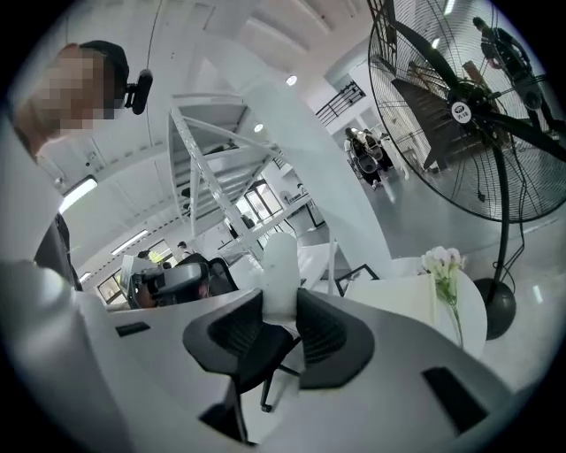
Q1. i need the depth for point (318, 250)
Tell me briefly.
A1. 39.9 in from the camera.

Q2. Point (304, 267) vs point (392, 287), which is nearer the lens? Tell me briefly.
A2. Point (392, 287) is closer to the camera.

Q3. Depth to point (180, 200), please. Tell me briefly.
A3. 55.8 in or so.

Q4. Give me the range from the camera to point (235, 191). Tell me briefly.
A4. It's about 50.2 in away.

